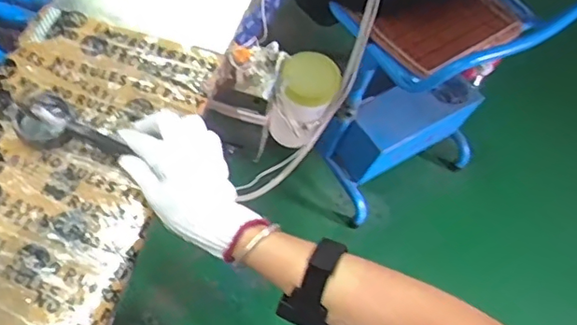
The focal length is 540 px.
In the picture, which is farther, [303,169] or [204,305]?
[303,169]

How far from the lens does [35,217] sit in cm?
51.3

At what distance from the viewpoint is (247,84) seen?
71.6 cm

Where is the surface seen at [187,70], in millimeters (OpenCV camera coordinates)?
(-122, -110, 641)

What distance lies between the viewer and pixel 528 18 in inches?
46.97

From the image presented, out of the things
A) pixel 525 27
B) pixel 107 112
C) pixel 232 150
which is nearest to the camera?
pixel 107 112

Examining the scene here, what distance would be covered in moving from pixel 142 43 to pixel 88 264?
0.939ft

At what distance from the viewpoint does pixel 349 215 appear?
4.705ft

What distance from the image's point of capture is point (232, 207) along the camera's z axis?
21.03 inches

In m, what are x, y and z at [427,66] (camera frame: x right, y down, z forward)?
(0.260, -0.185, 1.108)

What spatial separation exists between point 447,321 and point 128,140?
338 mm

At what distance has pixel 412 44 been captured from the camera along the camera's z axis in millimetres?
1096

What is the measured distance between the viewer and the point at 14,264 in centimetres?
48.6

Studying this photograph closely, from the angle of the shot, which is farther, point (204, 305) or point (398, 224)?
point (398, 224)

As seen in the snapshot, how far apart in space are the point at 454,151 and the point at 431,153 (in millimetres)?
59

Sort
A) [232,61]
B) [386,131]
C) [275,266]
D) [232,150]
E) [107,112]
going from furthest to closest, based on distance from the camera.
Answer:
[386,131] > [232,150] > [232,61] > [107,112] > [275,266]

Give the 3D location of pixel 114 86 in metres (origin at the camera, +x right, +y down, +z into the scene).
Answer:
(-0.203, -0.089, 0.610)

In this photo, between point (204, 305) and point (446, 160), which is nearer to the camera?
point (204, 305)

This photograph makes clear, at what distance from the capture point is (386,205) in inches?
60.38

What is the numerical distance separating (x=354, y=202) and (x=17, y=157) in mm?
969

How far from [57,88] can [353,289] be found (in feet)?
1.292

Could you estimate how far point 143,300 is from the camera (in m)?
1.168

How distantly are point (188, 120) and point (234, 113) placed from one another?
192 millimetres
